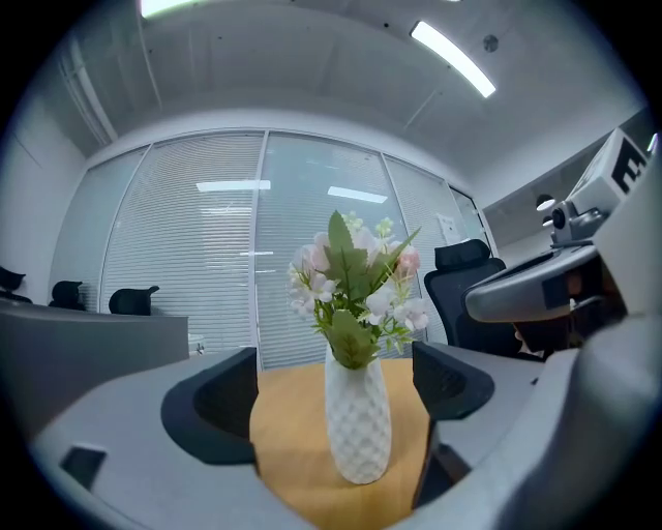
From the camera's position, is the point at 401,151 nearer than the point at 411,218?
No

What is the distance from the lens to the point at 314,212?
3.031 ft

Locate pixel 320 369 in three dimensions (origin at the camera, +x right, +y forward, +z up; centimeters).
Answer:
(-4.9, 52.4, -38.3)

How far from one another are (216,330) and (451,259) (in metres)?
1.303

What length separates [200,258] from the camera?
0.659 meters

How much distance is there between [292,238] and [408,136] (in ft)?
7.472

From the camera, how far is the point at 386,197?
1.163m

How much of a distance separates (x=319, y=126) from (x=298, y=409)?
1.879 m

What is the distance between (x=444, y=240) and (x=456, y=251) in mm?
593

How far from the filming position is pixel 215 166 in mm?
794

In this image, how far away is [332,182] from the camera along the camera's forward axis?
1.028 m

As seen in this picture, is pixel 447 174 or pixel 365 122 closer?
pixel 365 122

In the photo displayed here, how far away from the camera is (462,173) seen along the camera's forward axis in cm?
206.6

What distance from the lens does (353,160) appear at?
1.166m

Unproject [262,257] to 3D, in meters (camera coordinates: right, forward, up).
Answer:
(-0.367, 0.764, 0.051)

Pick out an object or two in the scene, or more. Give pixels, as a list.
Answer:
- white quilted vase [359, 419]

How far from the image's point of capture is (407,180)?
133.9 centimetres

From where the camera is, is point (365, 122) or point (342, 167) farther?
point (365, 122)
